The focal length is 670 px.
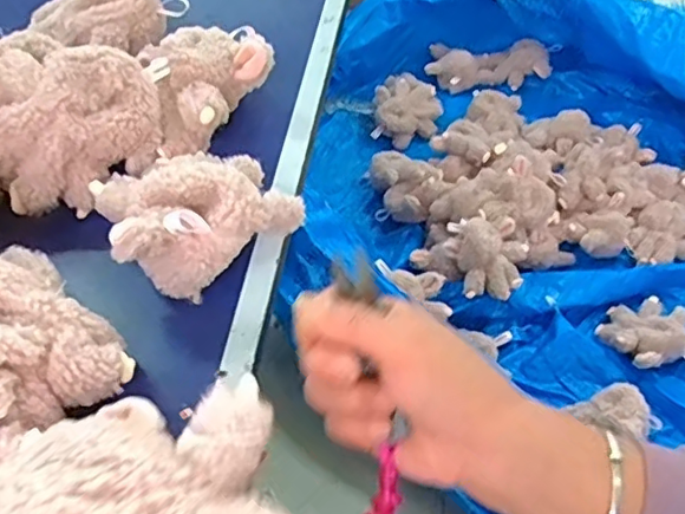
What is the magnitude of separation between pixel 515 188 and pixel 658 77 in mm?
359

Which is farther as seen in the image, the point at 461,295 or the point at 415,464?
the point at 461,295

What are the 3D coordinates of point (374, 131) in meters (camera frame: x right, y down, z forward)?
(0.062, -0.240, 1.288)

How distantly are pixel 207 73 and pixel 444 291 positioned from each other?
0.592m

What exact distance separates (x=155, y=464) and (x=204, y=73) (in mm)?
336

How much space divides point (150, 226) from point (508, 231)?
72.9cm

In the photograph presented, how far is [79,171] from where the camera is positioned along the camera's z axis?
471 millimetres

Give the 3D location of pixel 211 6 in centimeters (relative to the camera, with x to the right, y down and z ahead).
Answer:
(-12.8, -24.6, 66.1)

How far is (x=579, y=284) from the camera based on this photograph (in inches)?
40.30

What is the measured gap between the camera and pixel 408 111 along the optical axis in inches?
50.44

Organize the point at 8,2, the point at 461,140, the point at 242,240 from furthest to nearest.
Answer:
the point at 461,140 → the point at 8,2 → the point at 242,240

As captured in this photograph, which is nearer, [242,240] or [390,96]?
[242,240]

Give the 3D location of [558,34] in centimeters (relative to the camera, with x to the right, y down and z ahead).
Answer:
(41.3, -42.5, 128.2)

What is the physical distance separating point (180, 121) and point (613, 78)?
1037 millimetres

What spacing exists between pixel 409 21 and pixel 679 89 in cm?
53.5

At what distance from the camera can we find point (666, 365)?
3.144 ft

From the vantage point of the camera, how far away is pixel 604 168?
111.0cm

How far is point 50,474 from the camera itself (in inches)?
9.76

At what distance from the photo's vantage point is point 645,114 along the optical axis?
4.176ft

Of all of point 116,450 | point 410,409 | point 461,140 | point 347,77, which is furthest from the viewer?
point 347,77

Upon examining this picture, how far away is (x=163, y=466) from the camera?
26.2 cm

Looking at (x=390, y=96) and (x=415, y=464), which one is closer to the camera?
(x=415, y=464)

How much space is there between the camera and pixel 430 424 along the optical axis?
0.327 meters
